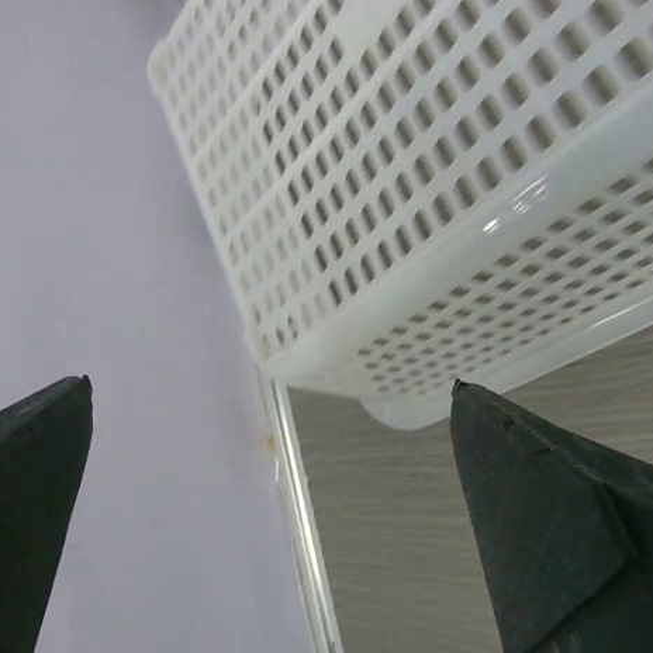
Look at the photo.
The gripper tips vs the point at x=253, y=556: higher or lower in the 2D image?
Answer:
higher
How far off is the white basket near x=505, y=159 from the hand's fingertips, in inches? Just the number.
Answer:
3.9
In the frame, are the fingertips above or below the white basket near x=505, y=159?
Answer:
below
